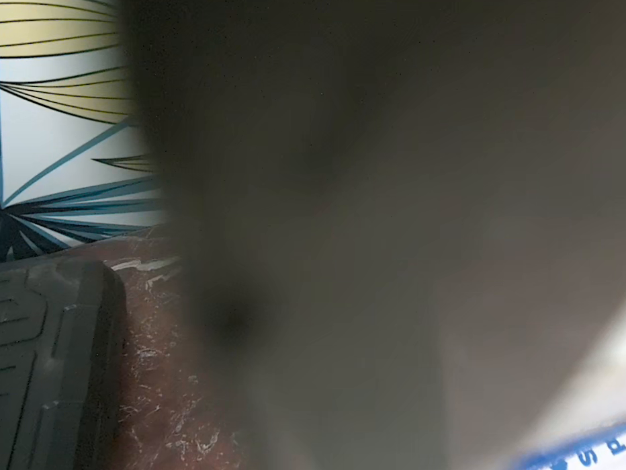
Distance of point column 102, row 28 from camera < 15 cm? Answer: No.
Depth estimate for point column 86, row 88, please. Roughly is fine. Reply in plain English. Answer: Measured from the camera, point column 86, row 88 is 40 cm away.
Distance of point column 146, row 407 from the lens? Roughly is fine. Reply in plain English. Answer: In this image, the depth of point column 146, row 407 is roughly 38 cm.
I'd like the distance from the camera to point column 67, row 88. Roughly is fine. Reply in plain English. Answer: Measured from the camera, point column 67, row 88 is 39 cm away.
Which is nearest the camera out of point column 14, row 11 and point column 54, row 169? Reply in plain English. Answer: In the comparison between point column 14, row 11 and point column 54, row 169, the closer to the camera is point column 14, row 11.
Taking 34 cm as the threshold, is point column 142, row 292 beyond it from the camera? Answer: Yes.
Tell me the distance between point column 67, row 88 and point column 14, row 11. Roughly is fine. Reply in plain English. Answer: The distance from point column 67, row 88 to point column 14, row 11 is 7 cm.
